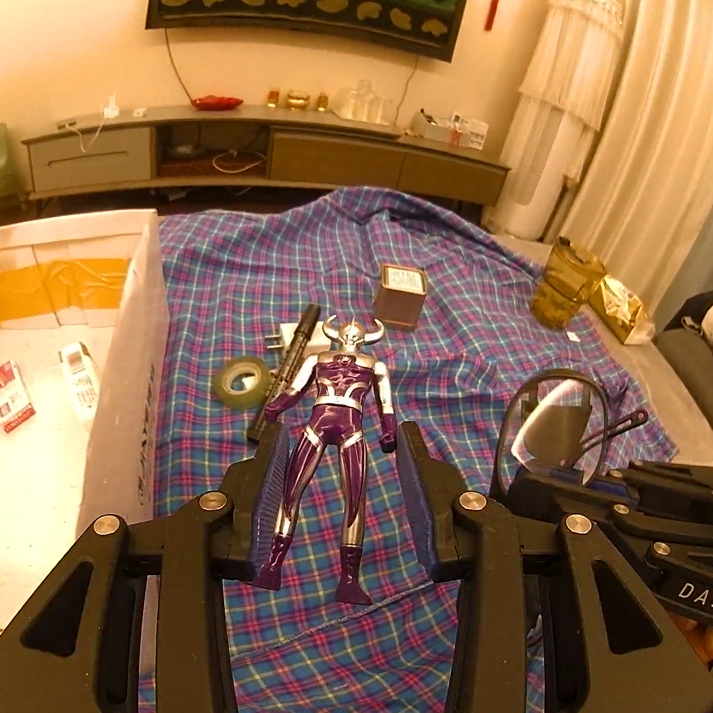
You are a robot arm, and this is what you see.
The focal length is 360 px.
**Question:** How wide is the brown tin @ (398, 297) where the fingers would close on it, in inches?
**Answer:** about 2.0 in

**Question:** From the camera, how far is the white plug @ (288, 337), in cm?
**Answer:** about 32.3 cm

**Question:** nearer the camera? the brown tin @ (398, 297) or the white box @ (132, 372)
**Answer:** the white box

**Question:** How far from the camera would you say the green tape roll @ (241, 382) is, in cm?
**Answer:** about 30.1 cm

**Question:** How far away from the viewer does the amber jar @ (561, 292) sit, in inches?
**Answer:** about 16.6 in

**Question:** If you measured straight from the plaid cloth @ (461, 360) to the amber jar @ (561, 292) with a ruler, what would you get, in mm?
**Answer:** about 229 mm

